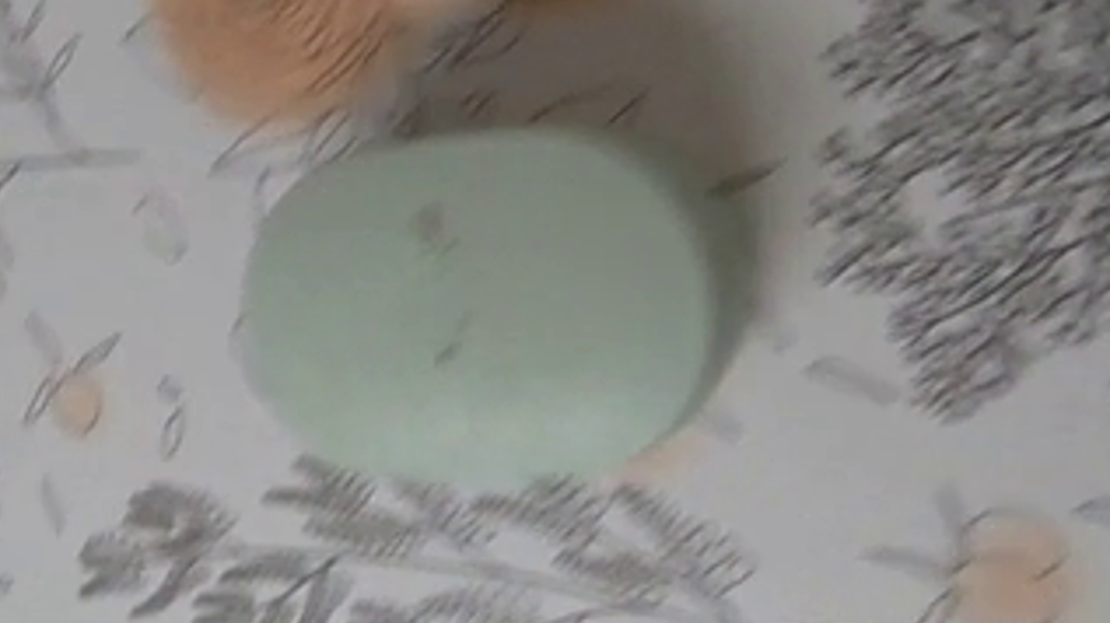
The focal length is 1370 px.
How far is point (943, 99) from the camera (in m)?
0.154
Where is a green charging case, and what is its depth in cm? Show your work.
Location: (484, 302)
Endpoints: (459, 136), (494, 488)
Apparent size = √((494 − 459)² + (488 − 136)²) = 354 px
True size ≈ 4.1 cm
Distance from the camera = focal length × true size / apparent size = 1370 × 4.1 / 354 = 15.9 cm
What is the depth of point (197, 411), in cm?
20.7
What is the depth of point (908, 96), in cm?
15.6
